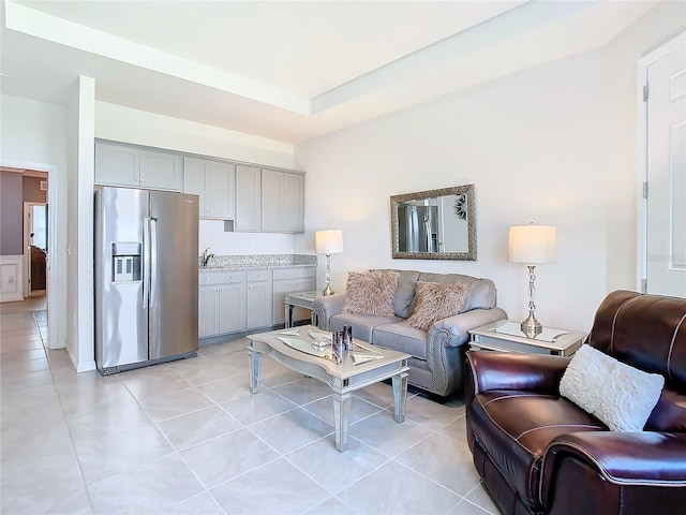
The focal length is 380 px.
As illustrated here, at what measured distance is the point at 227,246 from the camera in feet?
17.6

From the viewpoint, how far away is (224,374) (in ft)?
12.0

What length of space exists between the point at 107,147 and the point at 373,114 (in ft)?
9.75

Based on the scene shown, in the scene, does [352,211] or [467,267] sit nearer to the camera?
[467,267]

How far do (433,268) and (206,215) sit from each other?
288 cm

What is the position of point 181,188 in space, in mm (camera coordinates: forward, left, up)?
(4656, 1963, 841)

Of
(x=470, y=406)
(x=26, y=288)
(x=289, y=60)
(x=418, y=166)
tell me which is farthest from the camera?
(x=26, y=288)

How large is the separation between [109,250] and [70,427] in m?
1.62

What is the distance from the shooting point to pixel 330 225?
5.49 metres

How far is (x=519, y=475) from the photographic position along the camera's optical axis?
1511mm

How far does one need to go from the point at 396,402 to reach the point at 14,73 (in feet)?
14.6

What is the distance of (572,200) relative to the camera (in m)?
3.15

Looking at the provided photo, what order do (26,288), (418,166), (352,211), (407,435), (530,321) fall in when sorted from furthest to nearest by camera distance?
(26,288), (352,211), (418,166), (530,321), (407,435)

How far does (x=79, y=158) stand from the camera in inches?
142

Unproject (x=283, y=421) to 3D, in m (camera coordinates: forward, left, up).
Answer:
(2.71, 0.42, -1.16)

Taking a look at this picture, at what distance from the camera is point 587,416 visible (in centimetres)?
174

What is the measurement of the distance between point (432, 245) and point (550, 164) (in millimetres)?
1374

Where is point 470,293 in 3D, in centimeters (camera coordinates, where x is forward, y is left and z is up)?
(346, -115, -32)

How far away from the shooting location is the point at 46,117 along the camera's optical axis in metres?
4.32

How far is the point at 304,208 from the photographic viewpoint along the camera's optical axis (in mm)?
5910

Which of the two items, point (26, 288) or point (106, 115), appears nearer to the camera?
point (106, 115)

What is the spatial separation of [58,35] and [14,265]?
6.84m

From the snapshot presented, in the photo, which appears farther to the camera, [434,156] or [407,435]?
[434,156]
